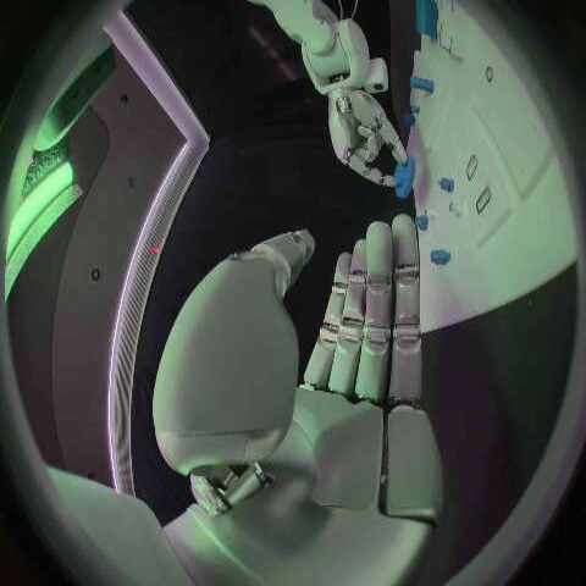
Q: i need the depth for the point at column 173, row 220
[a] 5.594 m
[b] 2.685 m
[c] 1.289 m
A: [c] 1.289 m
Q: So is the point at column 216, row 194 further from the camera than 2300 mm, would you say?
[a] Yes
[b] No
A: [b] No
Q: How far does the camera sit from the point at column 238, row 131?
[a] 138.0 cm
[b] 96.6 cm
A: [a] 138.0 cm
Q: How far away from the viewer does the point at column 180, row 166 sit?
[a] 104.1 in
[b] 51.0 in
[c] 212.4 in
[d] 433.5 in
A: [b] 51.0 in
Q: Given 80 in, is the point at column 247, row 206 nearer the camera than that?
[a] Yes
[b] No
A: [a] Yes
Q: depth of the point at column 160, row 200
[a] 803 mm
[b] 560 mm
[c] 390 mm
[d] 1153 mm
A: [d] 1153 mm
